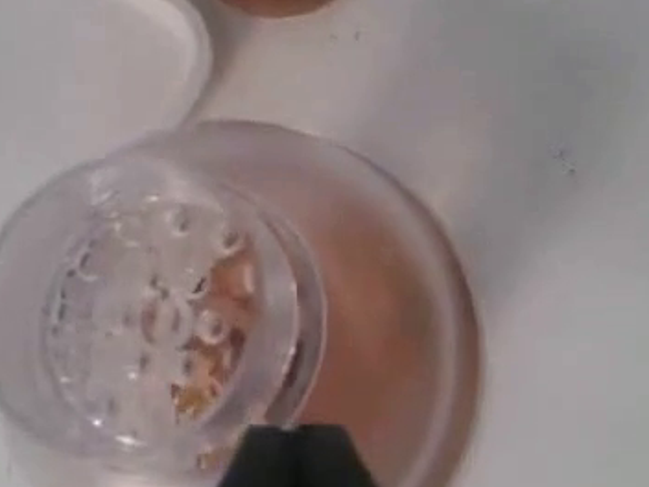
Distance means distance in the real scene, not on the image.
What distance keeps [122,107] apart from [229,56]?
0.043 metres

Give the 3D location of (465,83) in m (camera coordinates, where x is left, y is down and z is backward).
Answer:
(-0.048, -0.055, -0.315)

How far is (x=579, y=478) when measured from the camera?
0.302 m

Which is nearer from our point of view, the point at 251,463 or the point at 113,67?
the point at 251,463

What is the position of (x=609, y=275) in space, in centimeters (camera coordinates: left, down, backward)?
(-9.4, 1.1, -30.5)

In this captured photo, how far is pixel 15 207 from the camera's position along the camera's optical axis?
0.330m

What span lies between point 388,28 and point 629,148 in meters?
0.091

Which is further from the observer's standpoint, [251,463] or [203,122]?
[203,122]

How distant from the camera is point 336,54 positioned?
12.63 inches

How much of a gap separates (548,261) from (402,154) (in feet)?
0.199

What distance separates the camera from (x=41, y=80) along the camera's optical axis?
33.2 cm

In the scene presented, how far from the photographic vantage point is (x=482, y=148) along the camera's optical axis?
12.29 inches

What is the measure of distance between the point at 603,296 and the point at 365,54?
0.376 ft

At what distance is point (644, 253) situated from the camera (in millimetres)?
305

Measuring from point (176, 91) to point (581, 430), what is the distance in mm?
181

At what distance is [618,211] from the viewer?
0.306 m

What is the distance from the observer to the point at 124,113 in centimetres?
32.6

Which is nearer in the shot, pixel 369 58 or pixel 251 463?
pixel 251 463

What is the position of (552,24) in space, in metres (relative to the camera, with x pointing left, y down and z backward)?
(-0.077, -0.074, -0.313)

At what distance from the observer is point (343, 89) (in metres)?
0.319

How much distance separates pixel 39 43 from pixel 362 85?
0.399 ft
